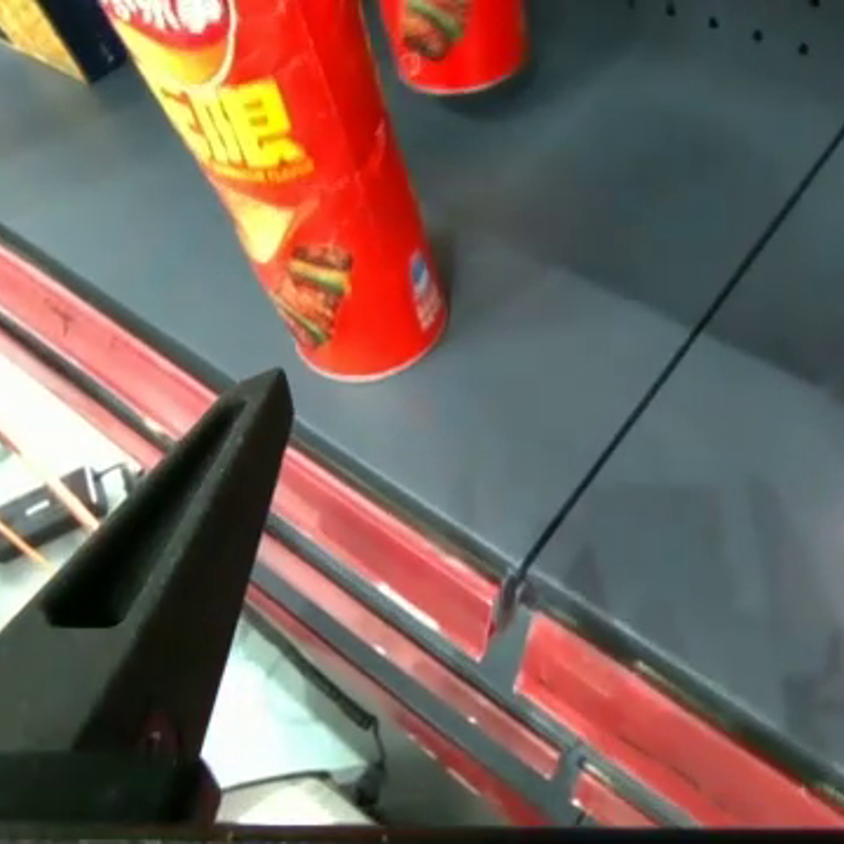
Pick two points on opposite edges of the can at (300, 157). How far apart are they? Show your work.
True size ~ 5.7 cm
Endpoints: (224, 201), (383, 111)
Apparent size = sqrt((383 - 224)**2 + (201 - 111)**2) = 183 px
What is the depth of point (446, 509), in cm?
29.0
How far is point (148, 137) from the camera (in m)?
0.43
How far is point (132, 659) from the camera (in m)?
0.07
